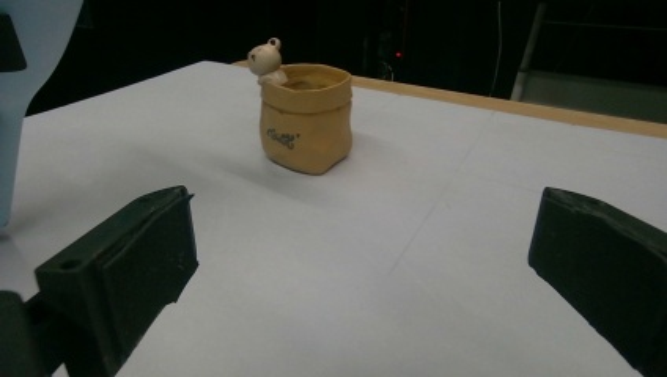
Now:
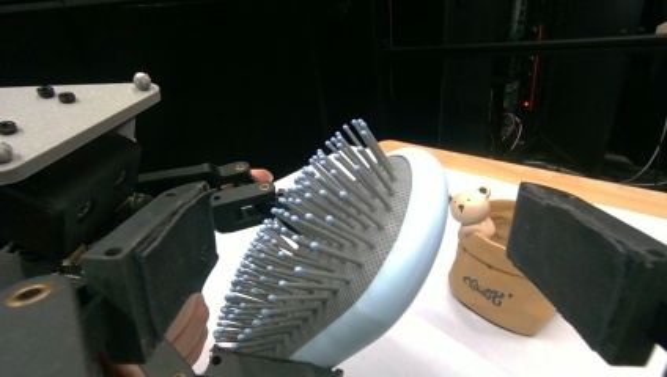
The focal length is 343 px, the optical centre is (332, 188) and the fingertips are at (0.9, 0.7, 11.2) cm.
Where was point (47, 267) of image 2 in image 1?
out of view
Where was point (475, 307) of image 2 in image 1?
[279, 158]
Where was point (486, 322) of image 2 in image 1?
[288, 171]
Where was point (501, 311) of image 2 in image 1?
[294, 155]
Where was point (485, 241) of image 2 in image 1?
[275, 87]
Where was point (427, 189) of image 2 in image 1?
out of view
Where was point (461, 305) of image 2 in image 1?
[271, 162]
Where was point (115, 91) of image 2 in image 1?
out of view
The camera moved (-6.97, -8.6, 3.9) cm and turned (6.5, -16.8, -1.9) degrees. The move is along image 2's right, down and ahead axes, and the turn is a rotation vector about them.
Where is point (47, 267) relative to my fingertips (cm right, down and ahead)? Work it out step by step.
In image 1: out of view, so can't triangulate
Depth ≈ 9.9 cm
Right of the camera = (x - centre x) · depth / focal length = (47 - 332) · 9.9 / 343 = -8.2 cm
Down from the camera = (y - centre y) · depth / focal length = (267 - 188) · 9.9 / 343 = 2.3 cm
From the fingertips = (right, down, depth) - fingertips = (-8.2, 2.3, 9.9) - (0.9, 0.7, 11.2) = (-9.1, 1.6, -1.3) cm
Between the fingers? no
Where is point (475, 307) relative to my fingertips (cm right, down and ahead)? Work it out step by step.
In image 1: (279, 158)
Lens distortion: small
With the camera's turn undone = (279, 158) rotated by (-6.5, 16.8, 1.9) degrees = (381, 197)
Disparity in y = 197 - 307 = -110 px
Pixels from centre = 197 - 188 = 9 px
Depth = (focal length · move down - pixels from centre · move ahead) / disparity = (343 · (-8.6) - 9 · 3.9) / (-110) = (-2949.8 - 35.1) / (-110) = -2984.9 / (-110) = 27.1 cm
Right of the camera = (x - centre x) · depth / focal length = (475 - 332) · 27.1 / 343 = 11.3 cm
Down from the camera = (y - centre y) · depth / focal length = (307 - 188) · 27.1 / 343 = 9.4 cm
From the fingertips = (right, down, depth) - fingertips = (11.3, 9.4, 27.1) - (0.9, 0.7, 11.2) = (10.4, 8.7, 15.9) cm
Between the fingers? no
